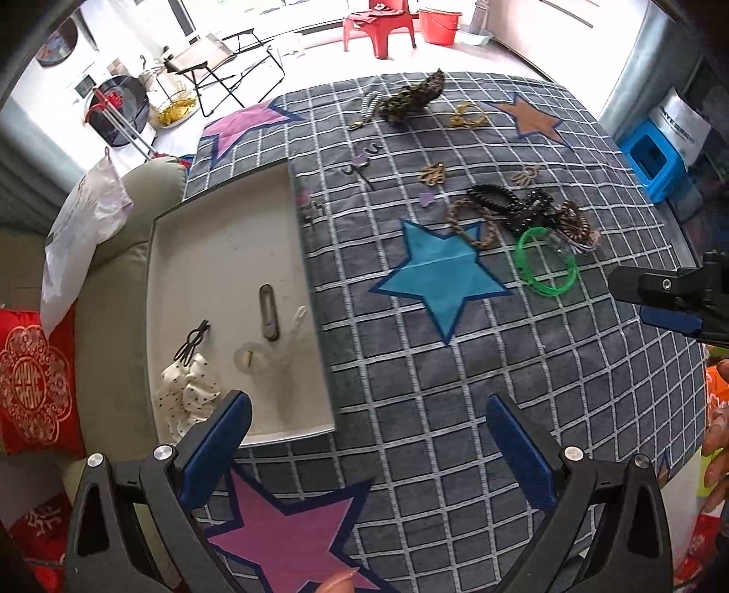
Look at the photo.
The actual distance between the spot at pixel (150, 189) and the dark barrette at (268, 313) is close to 0.485 m.
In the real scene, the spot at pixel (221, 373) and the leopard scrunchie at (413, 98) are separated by 0.404 m, point to point.
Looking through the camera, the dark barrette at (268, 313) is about 0.267 m away.
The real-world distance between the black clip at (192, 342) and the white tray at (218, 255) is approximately 0.107 m.
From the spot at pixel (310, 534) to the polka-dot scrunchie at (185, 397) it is 0.185 m.
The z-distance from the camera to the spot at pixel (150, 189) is 0.429 m.
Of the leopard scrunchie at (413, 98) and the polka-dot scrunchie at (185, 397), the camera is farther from the leopard scrunchie.
